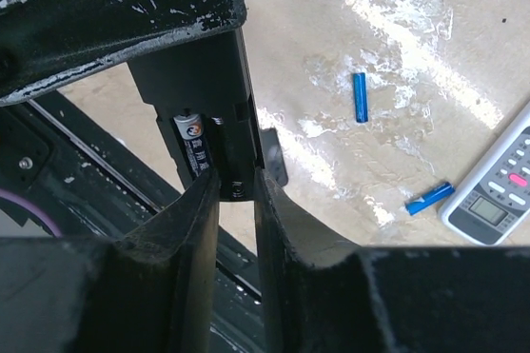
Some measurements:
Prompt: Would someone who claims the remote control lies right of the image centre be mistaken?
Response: no

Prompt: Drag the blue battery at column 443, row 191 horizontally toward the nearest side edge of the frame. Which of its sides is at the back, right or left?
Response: left

